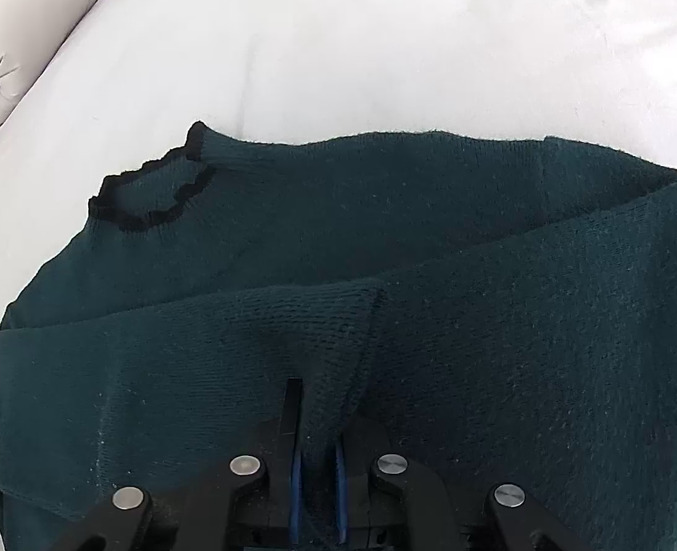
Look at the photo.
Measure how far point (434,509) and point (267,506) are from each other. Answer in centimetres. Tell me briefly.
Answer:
Between point (434,509) and point (267,506), the distance is 3.5 centimetres.
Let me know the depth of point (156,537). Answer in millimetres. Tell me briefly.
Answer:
Looking through the camera, point (156,537) is about 59 millimetres away.
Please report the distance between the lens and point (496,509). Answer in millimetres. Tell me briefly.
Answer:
From the lens, point (496,509) is about 64 millimetres away.
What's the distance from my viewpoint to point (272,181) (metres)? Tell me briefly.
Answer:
From where the picture was taken, point (272,181) is about 0.205 metres away.
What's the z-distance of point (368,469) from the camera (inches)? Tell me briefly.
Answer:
From the viewpoint of this photo, point (368,469) is 3.2 inches away.
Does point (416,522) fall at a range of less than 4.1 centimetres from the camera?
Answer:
no
